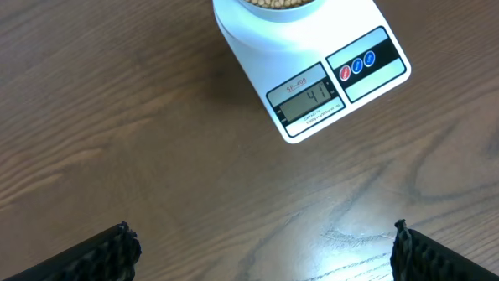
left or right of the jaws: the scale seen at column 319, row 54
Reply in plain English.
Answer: Relative to the end effector, the scale seen at column 319, row 54 falls on the right.
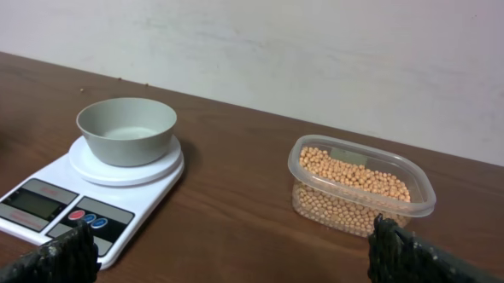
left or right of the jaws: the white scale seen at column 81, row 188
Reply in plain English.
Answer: Relative to the end effector, the white scale seen at column 81, row 188 falls on the left.
